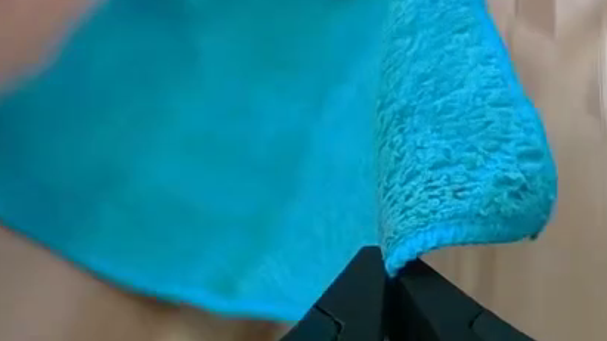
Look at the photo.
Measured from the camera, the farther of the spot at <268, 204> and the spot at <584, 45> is the spot at <584, 45>.
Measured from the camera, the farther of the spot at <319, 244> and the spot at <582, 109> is the spot at <582, 109>.
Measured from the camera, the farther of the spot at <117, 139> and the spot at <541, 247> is the spot at <541, 247>.
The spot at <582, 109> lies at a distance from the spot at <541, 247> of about 0.13 metres.
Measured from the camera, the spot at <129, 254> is 0.20 metres away.
